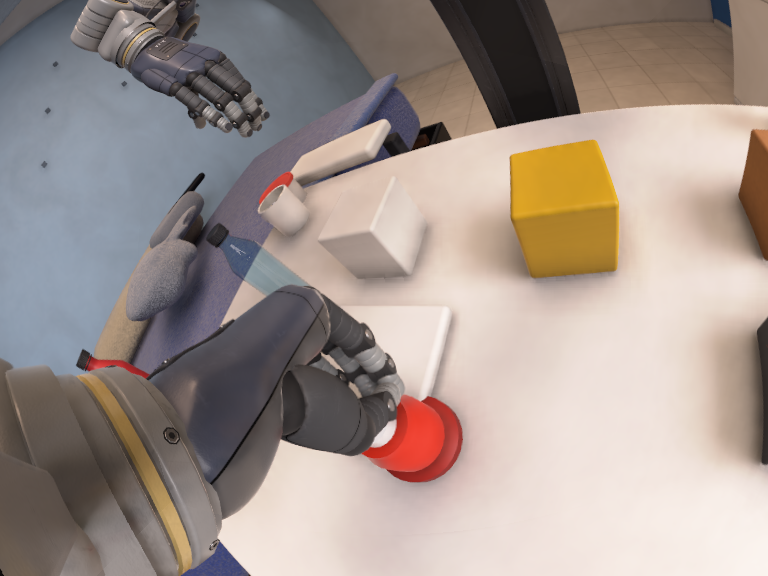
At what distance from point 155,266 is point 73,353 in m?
1.116

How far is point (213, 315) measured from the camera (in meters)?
0.843

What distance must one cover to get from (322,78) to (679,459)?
3.388m

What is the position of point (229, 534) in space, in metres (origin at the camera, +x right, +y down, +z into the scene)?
(-0.188, 0.300, 0.267)

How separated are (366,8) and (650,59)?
274.6 cm

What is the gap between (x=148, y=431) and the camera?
4.7 cm

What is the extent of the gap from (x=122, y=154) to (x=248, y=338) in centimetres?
209.7

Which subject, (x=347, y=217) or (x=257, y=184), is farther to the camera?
(x=257, y=184)

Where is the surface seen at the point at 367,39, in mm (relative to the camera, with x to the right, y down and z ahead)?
(-185, -2790, 2761)

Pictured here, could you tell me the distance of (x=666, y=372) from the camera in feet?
0.496

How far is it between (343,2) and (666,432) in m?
3.932

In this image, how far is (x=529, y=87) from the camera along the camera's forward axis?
1.308ft

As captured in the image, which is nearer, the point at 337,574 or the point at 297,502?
the point at 337,574

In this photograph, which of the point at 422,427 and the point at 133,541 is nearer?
the point at 133,541

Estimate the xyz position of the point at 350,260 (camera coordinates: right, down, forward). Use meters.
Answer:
(-0.037, -0.031, 0.349)

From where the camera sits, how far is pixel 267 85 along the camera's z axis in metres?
2.105

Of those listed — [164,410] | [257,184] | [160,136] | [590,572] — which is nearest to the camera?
[164,410]

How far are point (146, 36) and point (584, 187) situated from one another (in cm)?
44.1

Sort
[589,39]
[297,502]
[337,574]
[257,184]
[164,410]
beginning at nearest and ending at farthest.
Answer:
[164,410] → [337,574] → [297,502] → [257,184] → [589,39]

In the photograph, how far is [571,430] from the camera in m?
0.175

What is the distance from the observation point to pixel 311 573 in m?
0.200

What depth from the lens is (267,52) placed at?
81.13 inches

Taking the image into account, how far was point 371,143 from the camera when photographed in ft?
1.792
